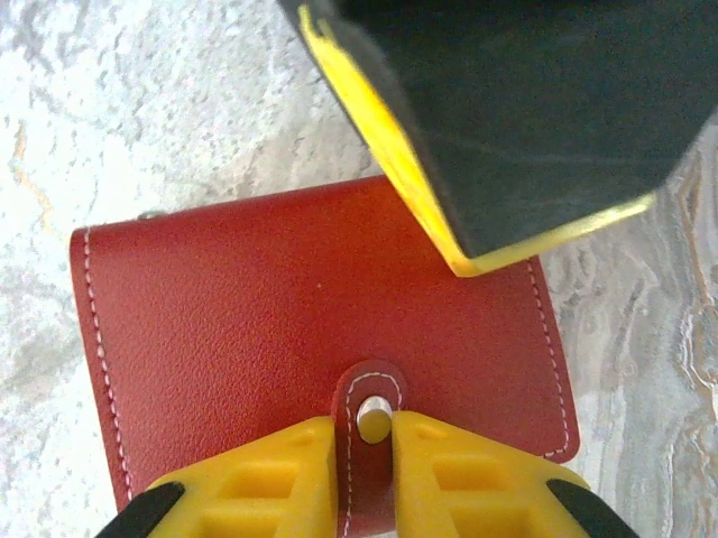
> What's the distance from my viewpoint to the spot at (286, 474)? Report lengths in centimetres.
7.1 cm, roughly.
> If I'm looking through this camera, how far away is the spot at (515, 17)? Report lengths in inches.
Somewhere near 1.8 in.
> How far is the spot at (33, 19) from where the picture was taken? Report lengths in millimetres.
The depth is 117 mm.
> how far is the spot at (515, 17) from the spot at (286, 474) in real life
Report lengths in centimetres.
Estimated: 7.1 cm.
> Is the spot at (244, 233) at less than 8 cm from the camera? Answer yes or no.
no
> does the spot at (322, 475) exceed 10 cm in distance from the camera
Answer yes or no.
no
